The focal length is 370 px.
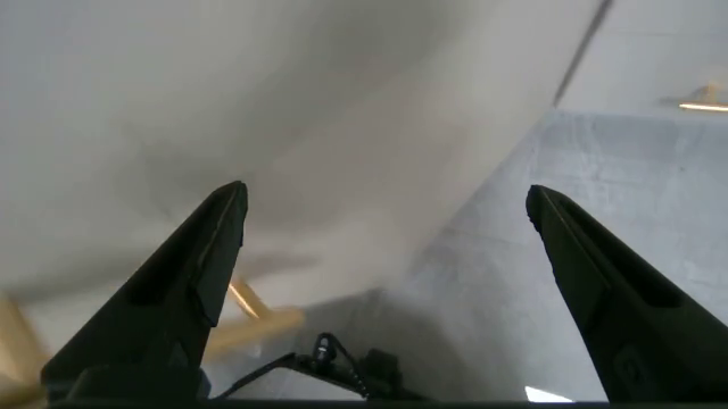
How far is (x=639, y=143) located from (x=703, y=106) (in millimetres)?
173

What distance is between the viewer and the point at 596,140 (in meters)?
0.66

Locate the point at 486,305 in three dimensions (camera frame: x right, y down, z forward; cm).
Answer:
(21.7, 18.4, 66.6)

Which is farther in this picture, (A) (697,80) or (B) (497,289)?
(B) (497,289)

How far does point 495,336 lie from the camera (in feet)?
2.14

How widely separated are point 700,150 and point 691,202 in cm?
8.9

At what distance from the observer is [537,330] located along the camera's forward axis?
63.4 centimetres

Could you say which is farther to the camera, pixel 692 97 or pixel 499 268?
pixel 499 268

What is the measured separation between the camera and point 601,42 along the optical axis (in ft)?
1.38

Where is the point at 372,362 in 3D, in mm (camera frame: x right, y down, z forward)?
(14, 275, 636)

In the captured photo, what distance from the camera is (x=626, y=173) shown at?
634 millimetres

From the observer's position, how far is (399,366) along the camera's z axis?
2.284 feet

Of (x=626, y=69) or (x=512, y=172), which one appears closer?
(x=626, y=69)

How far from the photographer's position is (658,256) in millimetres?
600

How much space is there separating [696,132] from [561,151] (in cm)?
20.2

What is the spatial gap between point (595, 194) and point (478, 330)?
1.016 ft

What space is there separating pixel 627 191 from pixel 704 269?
0.16 metres

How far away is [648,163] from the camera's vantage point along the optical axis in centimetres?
62.7

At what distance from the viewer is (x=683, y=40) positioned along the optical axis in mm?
384

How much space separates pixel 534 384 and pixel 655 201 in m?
0.36

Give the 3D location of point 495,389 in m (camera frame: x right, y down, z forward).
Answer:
(0.225, 0.322, 0.640)
